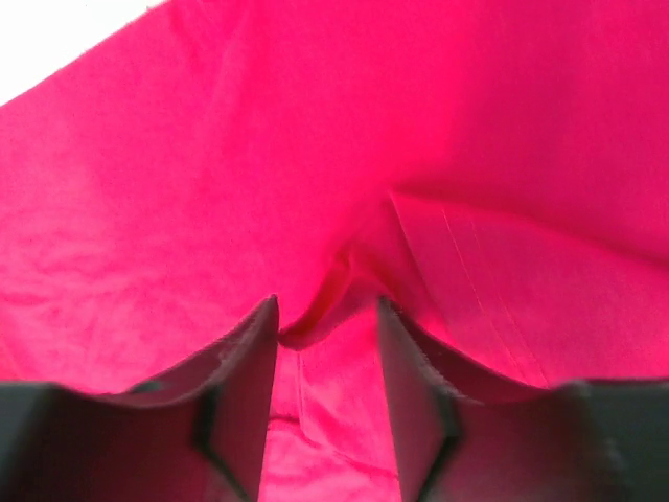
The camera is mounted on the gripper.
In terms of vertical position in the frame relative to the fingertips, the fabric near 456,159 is further up.
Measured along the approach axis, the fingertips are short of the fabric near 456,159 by 27 millimetres.
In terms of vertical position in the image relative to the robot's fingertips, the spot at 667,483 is further down.
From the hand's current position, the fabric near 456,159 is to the right.
